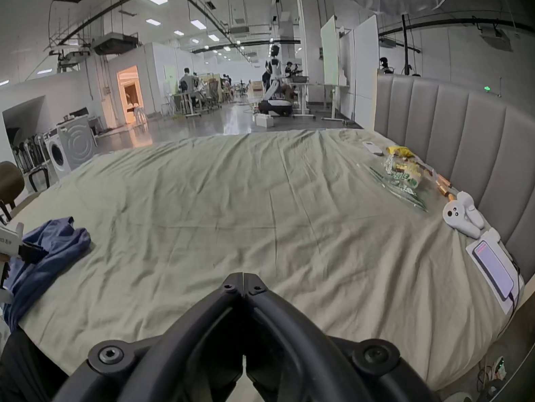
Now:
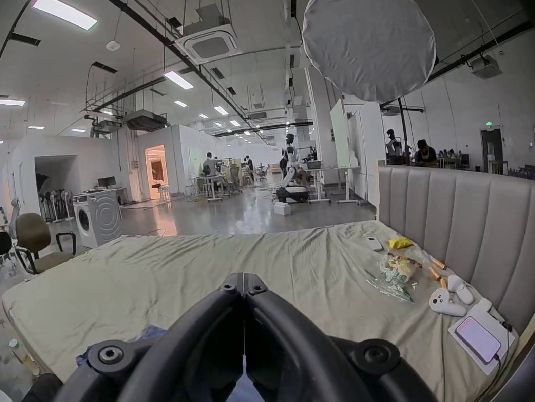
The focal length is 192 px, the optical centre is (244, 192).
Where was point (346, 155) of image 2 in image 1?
[335, 73]
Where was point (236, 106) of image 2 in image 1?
[216, 20]
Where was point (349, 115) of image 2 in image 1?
[341, 34]
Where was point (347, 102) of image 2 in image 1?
[340, 22]
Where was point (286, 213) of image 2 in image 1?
[269, 125]
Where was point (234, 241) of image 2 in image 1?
[215, 141]
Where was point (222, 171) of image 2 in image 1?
[200, 86]
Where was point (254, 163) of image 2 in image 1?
[234, 81]
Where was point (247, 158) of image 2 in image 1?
[226, 76]
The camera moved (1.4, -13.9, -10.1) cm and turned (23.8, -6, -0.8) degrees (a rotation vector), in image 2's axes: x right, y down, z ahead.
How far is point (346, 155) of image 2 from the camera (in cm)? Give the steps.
Match in image 1: (335, 73)
Lens distortion: too large to triangulate
Depth ≈ 359.2 cm
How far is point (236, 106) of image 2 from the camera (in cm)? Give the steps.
Match in image 1: (216, 20)
Lens distortion: too large to triangulate
Depth ≈ 796.7 cm
